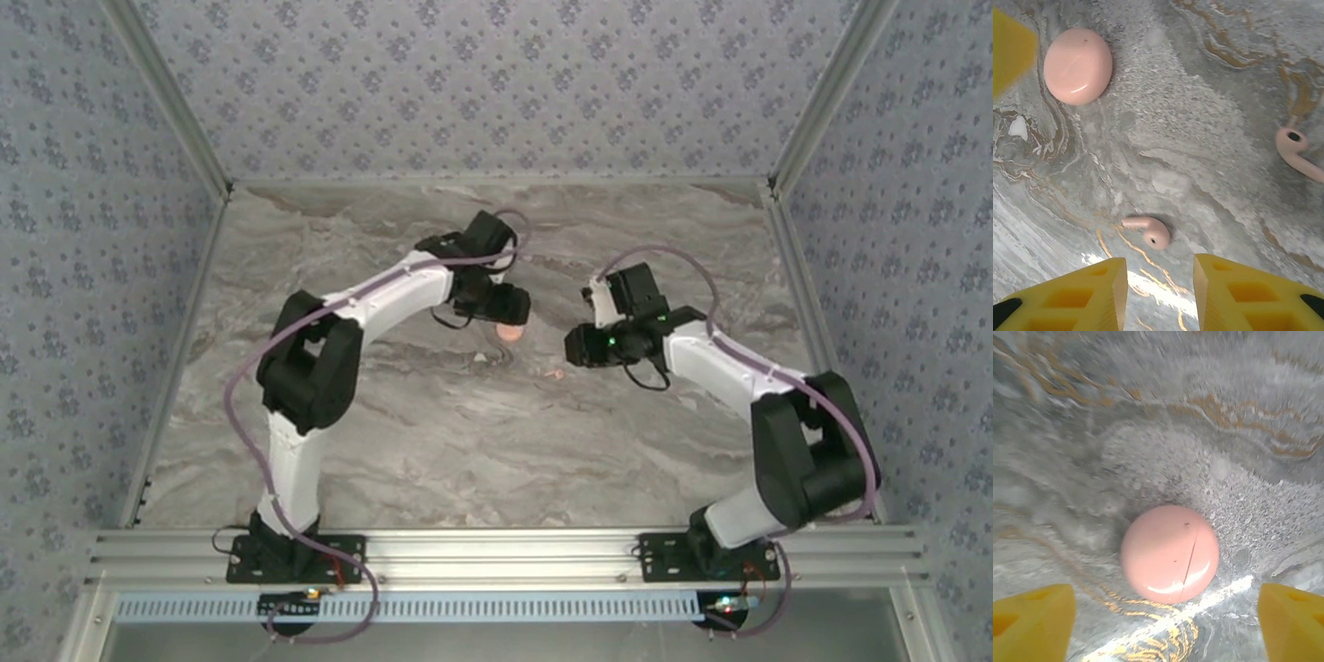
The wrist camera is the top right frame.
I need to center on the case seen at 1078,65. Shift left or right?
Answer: Left
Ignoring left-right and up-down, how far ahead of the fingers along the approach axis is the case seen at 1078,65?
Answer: 10.7 cm
